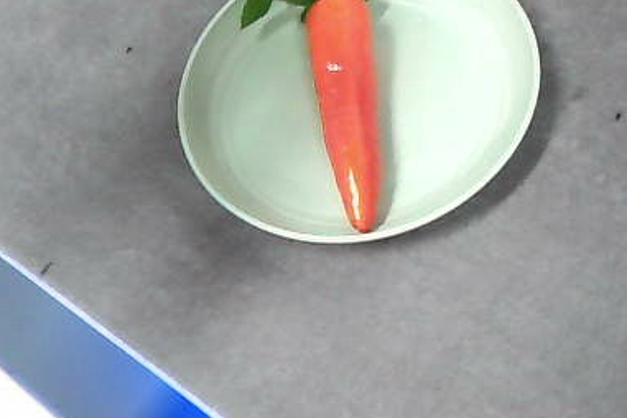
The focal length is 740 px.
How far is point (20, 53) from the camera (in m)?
0.500
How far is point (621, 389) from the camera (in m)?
0.344
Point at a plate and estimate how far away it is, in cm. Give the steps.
Position in the image: (458, 60)
Endpoints: (181, 141), (536, 46)
Apparent span = sqrt((536 - 181)**2 + (141 - 46)**2) = 367 px
Real span ~ 19.7 cm
Distance = focal length * real span / apparent span = 740 * 19.7 / 367 = 39.7 cm
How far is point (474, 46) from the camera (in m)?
0.420
